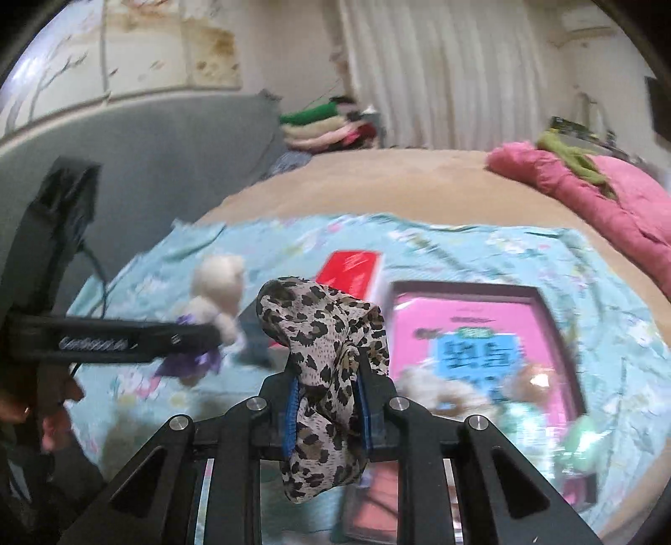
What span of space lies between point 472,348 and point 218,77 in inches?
76.96

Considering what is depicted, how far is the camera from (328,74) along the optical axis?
2.048 meters

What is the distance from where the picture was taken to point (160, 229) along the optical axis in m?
0.738

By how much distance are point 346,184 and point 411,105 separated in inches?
81.17

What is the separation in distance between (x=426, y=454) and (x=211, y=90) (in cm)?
188.4

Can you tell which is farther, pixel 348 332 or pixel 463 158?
pixel 463 158

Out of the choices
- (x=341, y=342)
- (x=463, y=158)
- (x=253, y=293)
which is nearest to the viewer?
(x=341, y=342)

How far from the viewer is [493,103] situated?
71.54 inches

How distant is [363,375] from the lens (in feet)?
0.310

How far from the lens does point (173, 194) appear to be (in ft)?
2.602

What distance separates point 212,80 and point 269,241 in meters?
1.465

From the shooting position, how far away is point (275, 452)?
63 millimetres

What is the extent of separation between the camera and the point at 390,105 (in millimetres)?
2139

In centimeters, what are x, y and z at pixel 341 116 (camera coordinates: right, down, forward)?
(7.7, -128.2, 164.3)

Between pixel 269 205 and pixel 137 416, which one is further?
pixel 269 205

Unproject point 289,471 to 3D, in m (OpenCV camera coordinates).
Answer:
(-0.015, 0.069, 0.079)

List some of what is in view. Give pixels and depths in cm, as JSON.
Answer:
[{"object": "leopard-print cloth", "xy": [324, 347], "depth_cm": 9.8}]

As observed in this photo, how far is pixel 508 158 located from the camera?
2.546 ft
